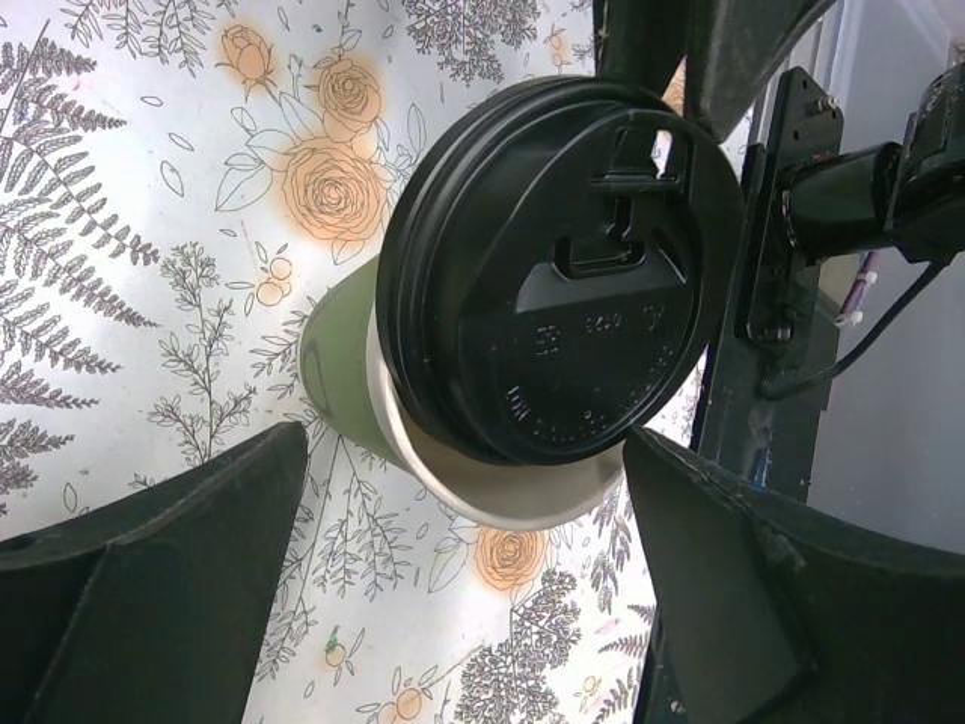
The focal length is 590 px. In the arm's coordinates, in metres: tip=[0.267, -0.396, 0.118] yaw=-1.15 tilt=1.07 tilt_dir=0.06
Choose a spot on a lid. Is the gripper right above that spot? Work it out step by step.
Lid: at (548, 282)
Where the gripper would land: (465, 438)
Error right in the picture ≈ -0.008 m, ignoring height (the point only appears right of the landing spot because of the viewpoint)
Error up in the picture ≈ 0.030 m
Picture right, in the arm's axes = (cos(yaw), sin(yaw)) = (cos(-1.15), sin(-1.15)) = (0.408, -0.913)
Picture up, in the arm's axes = (-sin(yaw), cos(yaw)) = (0.913, 0.408)
Move = error right × picture right + error up × picture up = -0.008 × (0.408, -0.913) + 0.030 × (0.913, 0.408) = (0.024, 0.020) m
New position = tip + move = (0.267, -0.396) + (0.024, 0.020) = (0.291, -0.376) m
Distance to move = √(0.024² + 0.020²) = 0.031 m
Lined up (within 0.02 m)? 0.031 ≥ 0.02, so no
